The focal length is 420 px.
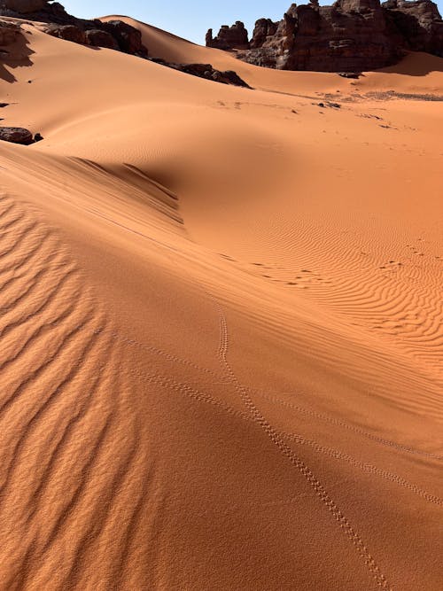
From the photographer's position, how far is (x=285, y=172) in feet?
37.7

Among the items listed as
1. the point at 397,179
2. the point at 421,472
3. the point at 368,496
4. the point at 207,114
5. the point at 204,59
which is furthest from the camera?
the point at 204,59

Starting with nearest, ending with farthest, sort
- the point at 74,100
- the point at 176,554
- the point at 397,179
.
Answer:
the point at 176,554, the point at 397,179, the point at 74,100

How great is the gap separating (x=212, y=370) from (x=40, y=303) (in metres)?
1.04

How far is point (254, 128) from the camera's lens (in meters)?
14.3

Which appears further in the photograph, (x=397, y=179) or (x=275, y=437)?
(x=397, y=179)

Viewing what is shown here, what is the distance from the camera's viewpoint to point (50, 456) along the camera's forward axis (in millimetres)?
1629

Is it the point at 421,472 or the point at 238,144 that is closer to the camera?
the point at 421,472

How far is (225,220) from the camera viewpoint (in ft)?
30.3

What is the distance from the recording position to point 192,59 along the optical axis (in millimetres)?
43969

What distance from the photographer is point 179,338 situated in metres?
2.56

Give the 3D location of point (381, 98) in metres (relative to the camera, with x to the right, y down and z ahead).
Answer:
(11.96, -14.71, 31.55)

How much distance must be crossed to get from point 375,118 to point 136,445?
21.4m

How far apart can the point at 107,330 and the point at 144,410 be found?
1.88ft

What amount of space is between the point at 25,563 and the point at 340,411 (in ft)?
6.28

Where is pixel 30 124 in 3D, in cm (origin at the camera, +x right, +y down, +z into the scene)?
(-796, -713, 1758)

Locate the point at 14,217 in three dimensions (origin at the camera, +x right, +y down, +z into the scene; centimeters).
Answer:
(-154, -58, 313)

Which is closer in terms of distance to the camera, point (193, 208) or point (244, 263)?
point (244, 263)

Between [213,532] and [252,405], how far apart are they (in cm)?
77

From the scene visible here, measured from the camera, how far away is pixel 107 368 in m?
2.05

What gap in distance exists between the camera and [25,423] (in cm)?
172

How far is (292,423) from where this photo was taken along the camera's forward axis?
230 cm

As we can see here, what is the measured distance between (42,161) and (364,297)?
17.3 ft
